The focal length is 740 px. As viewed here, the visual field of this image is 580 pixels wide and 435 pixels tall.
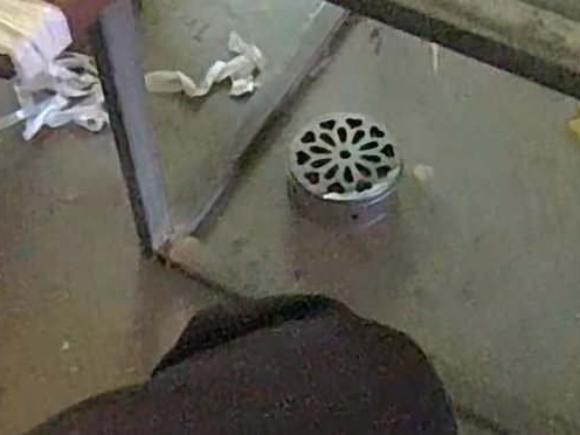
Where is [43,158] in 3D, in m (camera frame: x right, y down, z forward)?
(-0.318, -0.076, 0.966)

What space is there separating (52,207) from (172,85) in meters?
0.23

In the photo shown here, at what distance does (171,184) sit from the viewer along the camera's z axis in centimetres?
94.6

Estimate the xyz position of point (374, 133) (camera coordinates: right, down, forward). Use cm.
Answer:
(10.5, -10.3, 91.9)

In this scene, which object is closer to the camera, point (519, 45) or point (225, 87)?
point (519, 45)

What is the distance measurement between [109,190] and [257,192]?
18.3cm

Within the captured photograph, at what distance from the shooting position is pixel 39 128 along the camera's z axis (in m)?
0.98

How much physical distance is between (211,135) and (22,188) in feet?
0.81

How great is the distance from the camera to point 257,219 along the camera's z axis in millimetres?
880

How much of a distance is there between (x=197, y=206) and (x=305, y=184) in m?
0.14

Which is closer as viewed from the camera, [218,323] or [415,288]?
[218,323]

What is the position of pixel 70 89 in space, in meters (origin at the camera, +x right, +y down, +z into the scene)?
(-0.296, -0.173, 1.007)

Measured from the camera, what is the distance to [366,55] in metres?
1.11

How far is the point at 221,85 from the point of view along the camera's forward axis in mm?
1023

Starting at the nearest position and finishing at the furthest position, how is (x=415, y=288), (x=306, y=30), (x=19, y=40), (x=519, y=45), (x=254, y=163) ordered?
(x=19, y=40)
(x=519, y=45)
(x=415, y=288)
(x=254, y=163)
(x=306, y=30)

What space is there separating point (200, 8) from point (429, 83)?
37.6 cm

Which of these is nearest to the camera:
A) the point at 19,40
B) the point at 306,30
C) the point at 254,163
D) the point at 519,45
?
the point at 19,40

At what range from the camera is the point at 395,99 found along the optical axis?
43.63 inches

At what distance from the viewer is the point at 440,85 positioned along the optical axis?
3.589ft

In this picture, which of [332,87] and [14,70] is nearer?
[14,70]

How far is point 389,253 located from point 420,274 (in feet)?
0.14

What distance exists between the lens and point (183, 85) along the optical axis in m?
1.02

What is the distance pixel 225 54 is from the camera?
41.13 inches
